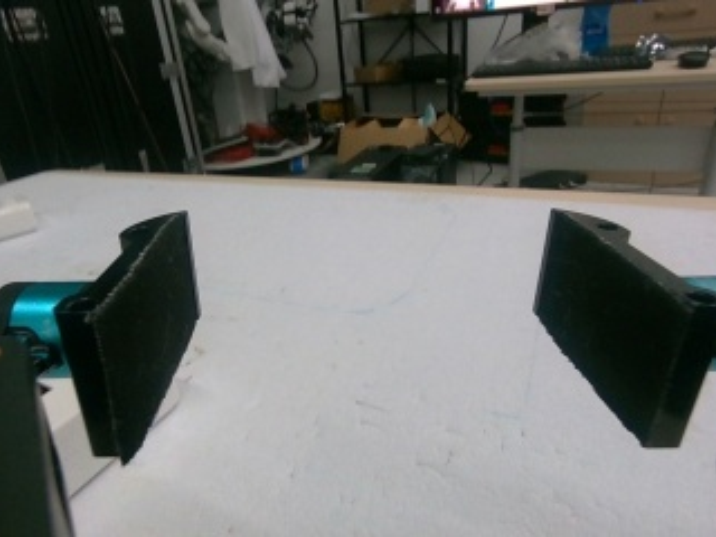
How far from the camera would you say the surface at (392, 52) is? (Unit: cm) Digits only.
319.3
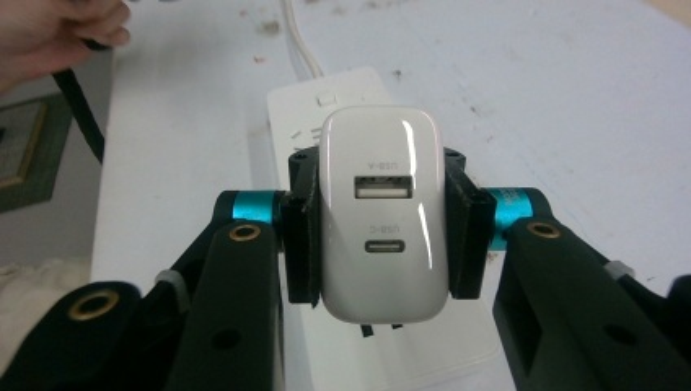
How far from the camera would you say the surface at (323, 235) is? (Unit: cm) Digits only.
9.5
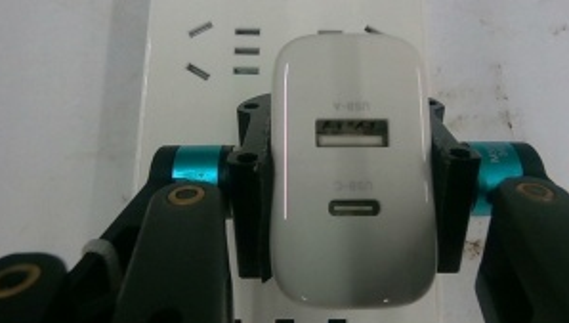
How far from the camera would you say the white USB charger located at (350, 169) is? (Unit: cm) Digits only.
8.8
